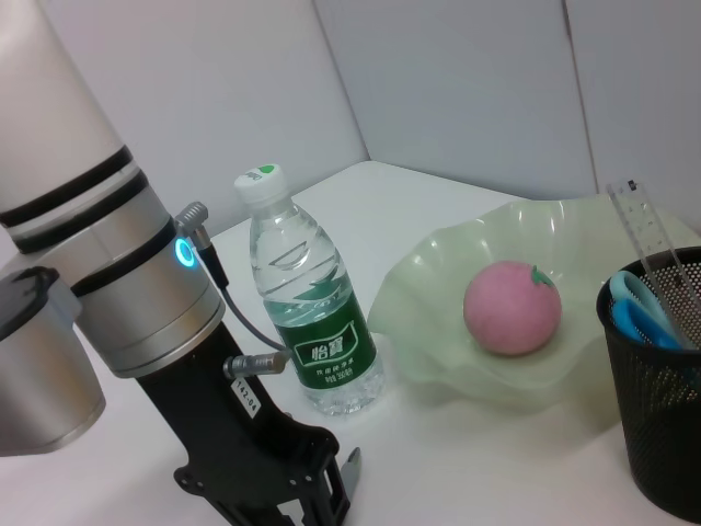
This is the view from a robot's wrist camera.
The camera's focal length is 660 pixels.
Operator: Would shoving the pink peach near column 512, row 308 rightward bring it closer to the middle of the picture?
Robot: no
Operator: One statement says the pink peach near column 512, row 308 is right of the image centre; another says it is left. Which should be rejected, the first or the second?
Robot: the second
